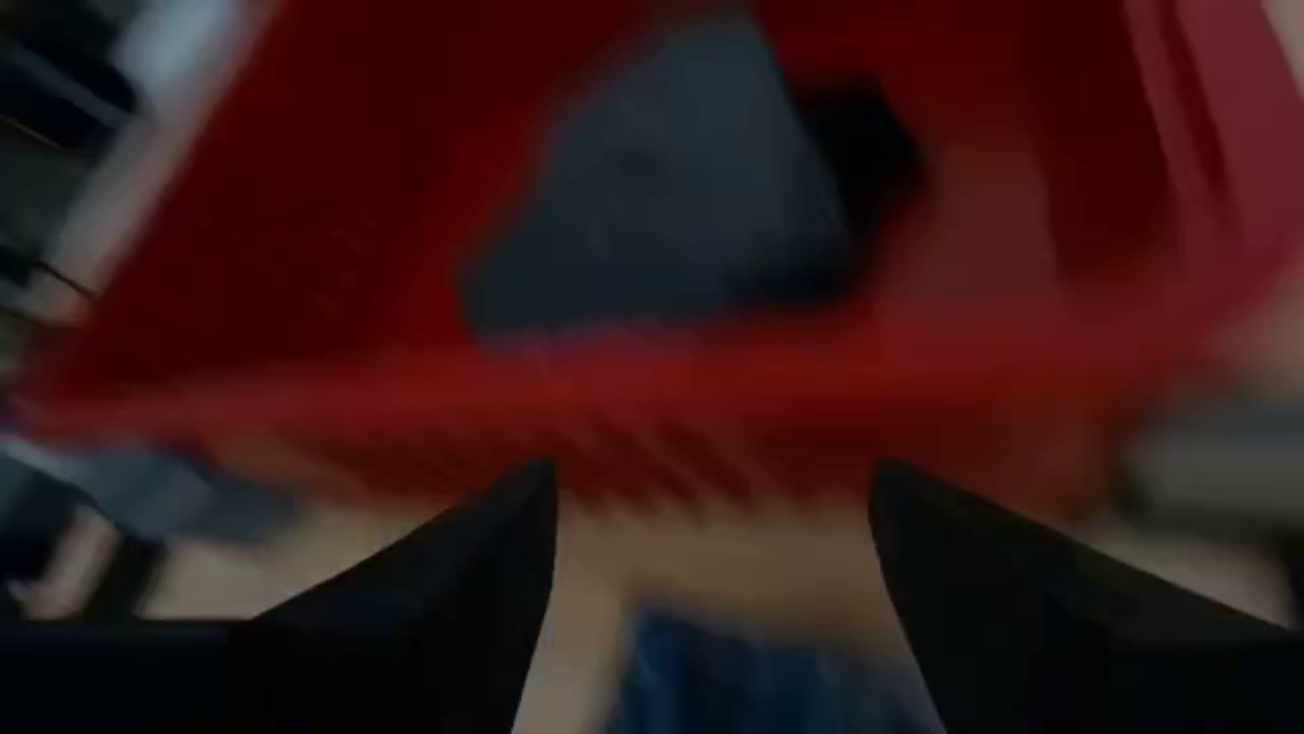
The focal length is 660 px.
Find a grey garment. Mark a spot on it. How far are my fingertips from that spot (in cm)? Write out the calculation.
Where the fingertips would meet: pixel (719, 483), depth ≈ 10.9 cm
Grey garment: pixel (677, 225), depth ≈ 38.7 cm
Forward = object depth - fingertip depth = 38.7 - 10.9 = 27.8 cm
Right of the fingertips ≈ 0.2 cm
Down from the fingertips ≈ -10.4 cm
Distance = sqrt(forward^2 + right^2 + down^2) = sqrt(27.8^2 + 0.2^2 + (-10.4)^2) = 29.7 cm
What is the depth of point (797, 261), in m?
0.36
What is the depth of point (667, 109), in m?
0.43
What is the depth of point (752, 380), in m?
0.19
